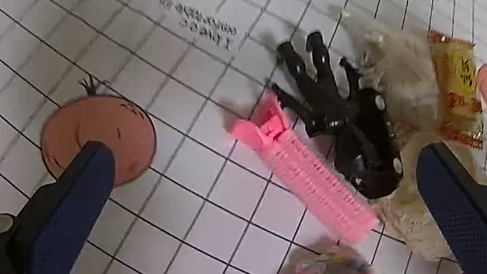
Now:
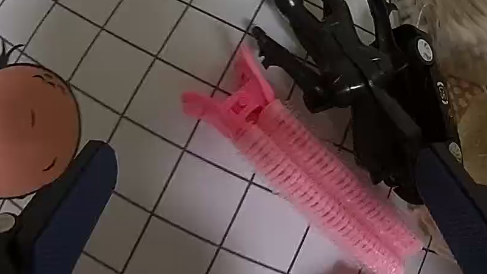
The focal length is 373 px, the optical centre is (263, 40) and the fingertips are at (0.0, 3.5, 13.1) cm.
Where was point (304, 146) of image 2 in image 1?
[306, 157]
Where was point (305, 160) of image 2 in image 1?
[308, 163]
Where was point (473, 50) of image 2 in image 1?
[411, 103]
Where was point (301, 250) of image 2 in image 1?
[300, 226]
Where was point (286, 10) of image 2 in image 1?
[294, 73]
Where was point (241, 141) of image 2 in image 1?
[266, 154]
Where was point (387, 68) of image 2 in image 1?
[357, 111]
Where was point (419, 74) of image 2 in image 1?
[377, 116]
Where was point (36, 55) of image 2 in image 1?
[119, 90]
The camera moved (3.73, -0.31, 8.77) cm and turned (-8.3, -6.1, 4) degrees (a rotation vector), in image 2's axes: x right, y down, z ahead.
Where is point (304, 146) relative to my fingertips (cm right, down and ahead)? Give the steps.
Same point in image 1: (306, 157)
Lens distortion: small
With the camera's turn undone = (306, 157) rotated by (8.3, 6.1, -4) degrees = (351, 97)
Shift in y = 97 - 146 = -49 px
Pixels from centre = 97 - 40 = 57 px
Depth = (focal length * move down - pixels from centre * move ahead) / shift = (373 * (-0.31) - 57 * 8.77) / (-49) = (-115.63 - 499.89) / (-49) = -615.52 / (-49) = 12.6 cm
Right of the camera = (x - centre x) * depth / focal length = (304 - 263) * 12.6 / 373 = 1.4 cm
Down from the camera = (y - centre y) * depth / focal length = (146 - 40) * 12.6 / 373 = 3.6 cm
From the fingertips = (right, down, depth) - fingertips = (1.4, 3.6, 12.6) - (0.0, 3.5, 13.1) = (1.4, 0.1, -0.5) cm
Would the fingertips close on that exact spot? yes
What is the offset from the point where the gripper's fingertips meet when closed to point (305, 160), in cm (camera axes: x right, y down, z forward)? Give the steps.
Same point in image 1: (308, 163)
Lens distortion: small
With the camera's turn undone = (308, 163) rotated by (8.3, 6.1, -4) degrees = (353, 103)
Shift in y = 103 - 160 = -57 px
Pixels from centre = 103 - 40 = 63 px
Depth = (focal length * move down - pixels from centre * move ahead) / shift = (373 * (-0.31) - 63 * 8.77) / (-57) = (-115.63 - 552.51) / (-57) = -668.14 / (-57) = 11.7 cm
Right of the camera = (x - centre x) * depth / focal length = (305 - 263) * 11.7 / 373 = 1.3 cm
Down from the camera = (y - centre y) * depth / focal length = (160 - 40) * 11.7 / 373 = 3.8 cm
From the fingertips = (right, down, depth) - fingertips = (1.3, 3.8, 11.7) - (0.0, 3.5, 13.1) = (1.3, 0.3, -1.4) cm
Would the fingertips close on that exact spot? yes
